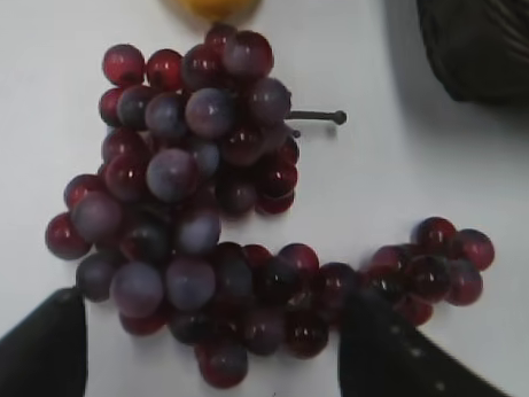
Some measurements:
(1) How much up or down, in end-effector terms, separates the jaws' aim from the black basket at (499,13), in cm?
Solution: up: 5.9
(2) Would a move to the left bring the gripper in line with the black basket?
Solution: nope
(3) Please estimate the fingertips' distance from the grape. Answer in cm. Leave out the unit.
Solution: 7.3
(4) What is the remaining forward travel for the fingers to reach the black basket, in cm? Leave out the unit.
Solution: 9.4
